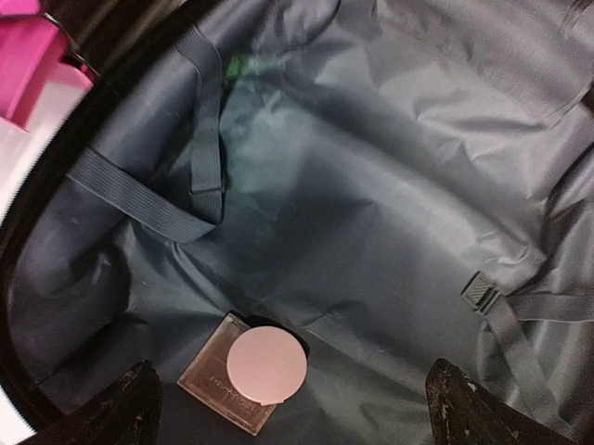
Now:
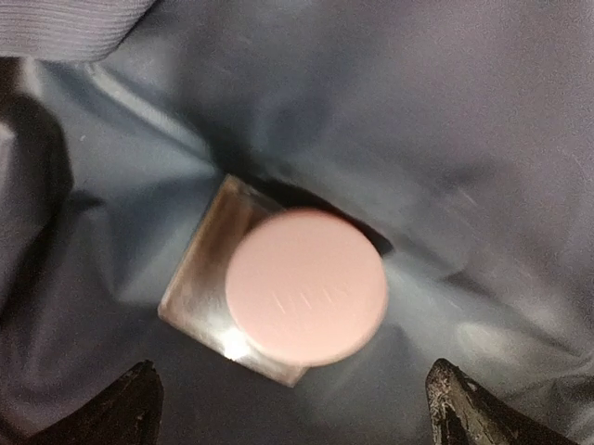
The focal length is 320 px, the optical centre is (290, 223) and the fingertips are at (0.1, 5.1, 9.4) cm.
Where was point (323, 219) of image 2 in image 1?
[275, 329]
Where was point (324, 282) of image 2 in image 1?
[277, 357]
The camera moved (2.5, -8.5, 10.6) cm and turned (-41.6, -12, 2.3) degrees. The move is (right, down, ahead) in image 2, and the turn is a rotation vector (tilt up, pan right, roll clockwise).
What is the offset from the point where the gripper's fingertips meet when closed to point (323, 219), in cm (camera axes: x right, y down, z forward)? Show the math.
In image 1: (275, 329)
Lens distortion: small
Corrected for the turn = (275, 329) rotated by (41.6, 12, -2.3) degrees = (346, 83)
Shift in y = 83 − 219 = -136 px
Pixels from centre = 83 − 223 = -140 px
Depth = (focal length × move down − pixels from centre × move ahead) ÷ shift = (320 × (-8.5) − (-140) × 10.6) ÷ (-136) = (-2720 − (-1484)) ÷ (-136) = -1236 ÷ (-136) = 9.1 cm
Right of the camera = (x − centre x) × depth ÷ focal length = (323 − 290) × 9.1 ÷ 320 = 0.9 cm
Down from the camera = (y − centre y) × depth ÷ focal length = (219 − 223) × 9.1 ÷ 320 = -0.1 cm
From the fingertips = (right, down, depth) − fingertips = (0.9, -0.1, 9.1) − (0.1, 5.1, 9.4) = (0.8, -5.2, -0.3) cm
If I closed now, would that point be between the fingertips? no
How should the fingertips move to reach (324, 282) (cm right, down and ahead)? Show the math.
In image 1: (277, 357)
Lens distortion: too large to triangulate
Depth by eye ≈ 10.0 cm
Right of the camera = (x − centre x) × depth ÷ focal length = (324 − 290) × 10.0 ÷ 320 = 1.1 cm
Down from the camera = (y − centre y) × depth ÷ focal length = (282 − 223) × 10.0 ÷ 320 = 1.8 cm
From the fingertips = (right, down, depth) − fingertips = (1.1, 1.8, 10.0) − (0.1, 5.1, 9.4) = (1.0, -3.3, 0.6) cm
If I closed now, would that point be between the fingertips? no
